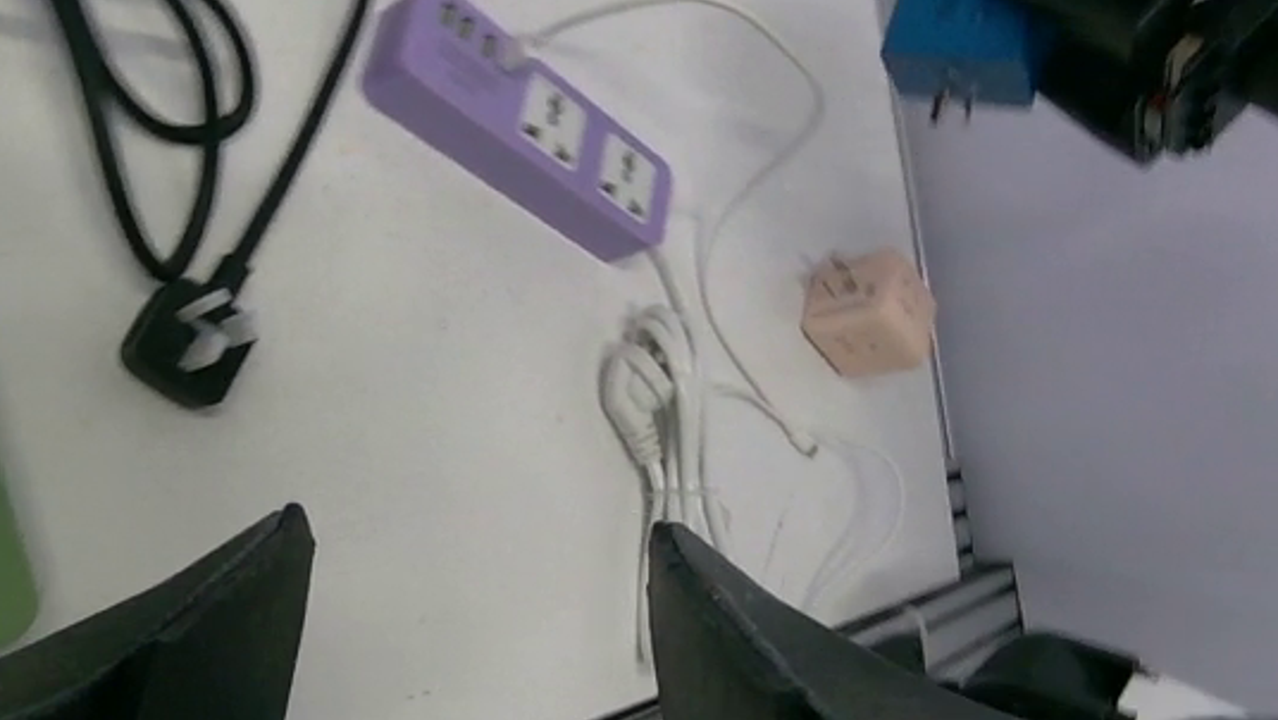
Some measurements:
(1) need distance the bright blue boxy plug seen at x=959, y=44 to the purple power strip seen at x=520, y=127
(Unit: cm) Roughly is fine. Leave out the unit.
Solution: 18
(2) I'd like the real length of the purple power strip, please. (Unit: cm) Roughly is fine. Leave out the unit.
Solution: 16
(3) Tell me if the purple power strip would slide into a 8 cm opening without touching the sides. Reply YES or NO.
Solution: YES
